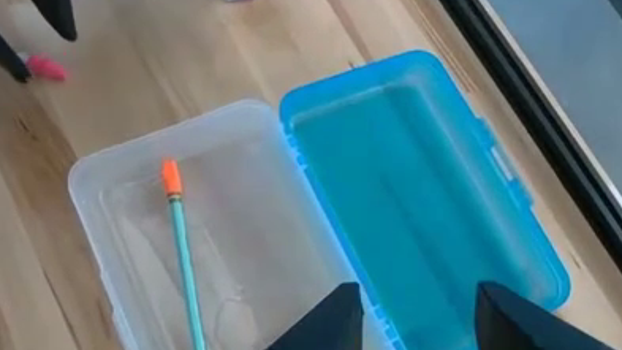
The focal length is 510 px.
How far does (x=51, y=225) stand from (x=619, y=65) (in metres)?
1.820

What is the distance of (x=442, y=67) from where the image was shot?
0.392m

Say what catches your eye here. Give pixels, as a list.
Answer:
- clear box (116,268)

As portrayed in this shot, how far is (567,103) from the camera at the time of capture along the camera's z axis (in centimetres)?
157.2

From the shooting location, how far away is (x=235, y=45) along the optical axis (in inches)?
16.24

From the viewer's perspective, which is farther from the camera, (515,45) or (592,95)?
(592,95)

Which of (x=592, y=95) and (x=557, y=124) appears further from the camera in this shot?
(x=592, y=95)

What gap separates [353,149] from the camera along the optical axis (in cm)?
38.6

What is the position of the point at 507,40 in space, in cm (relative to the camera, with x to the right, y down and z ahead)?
(16.5, -11.2, 42.4)

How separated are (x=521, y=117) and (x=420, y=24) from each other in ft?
0.384

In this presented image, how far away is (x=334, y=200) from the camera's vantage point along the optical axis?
1.213ft

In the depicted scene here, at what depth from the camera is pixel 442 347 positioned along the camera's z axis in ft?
1.107

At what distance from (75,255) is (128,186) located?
0.178 feet

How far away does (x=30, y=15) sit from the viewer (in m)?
0.401

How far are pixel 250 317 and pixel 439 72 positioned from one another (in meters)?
0.226

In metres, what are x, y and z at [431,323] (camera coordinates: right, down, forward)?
(0.083, 0.103, 0.343)

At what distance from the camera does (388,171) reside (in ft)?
1.255

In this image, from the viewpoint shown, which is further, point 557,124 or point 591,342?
point 557,124
